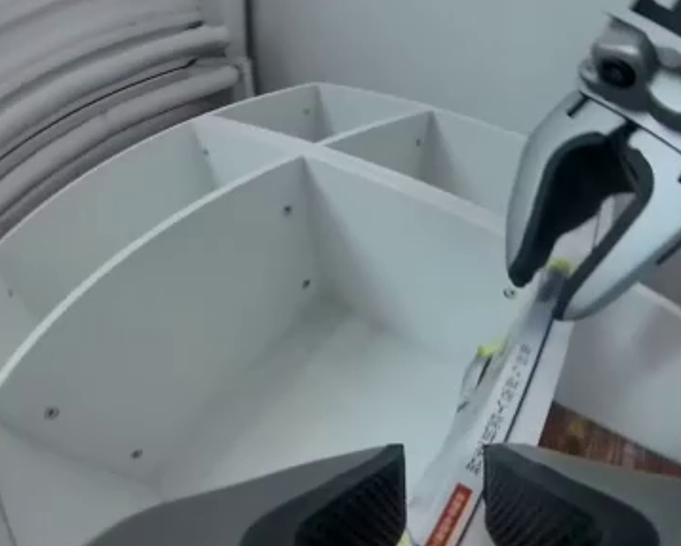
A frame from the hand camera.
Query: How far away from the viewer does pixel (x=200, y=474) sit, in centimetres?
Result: 33.7 centimetres
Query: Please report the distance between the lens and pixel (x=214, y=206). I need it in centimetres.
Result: 29.1 centimetres
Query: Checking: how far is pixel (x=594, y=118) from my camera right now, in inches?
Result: 3.9 inches
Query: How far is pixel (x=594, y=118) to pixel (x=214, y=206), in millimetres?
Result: 309 millimetres
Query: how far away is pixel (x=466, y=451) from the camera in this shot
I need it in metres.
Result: 0.104 metres
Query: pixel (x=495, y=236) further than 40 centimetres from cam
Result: no
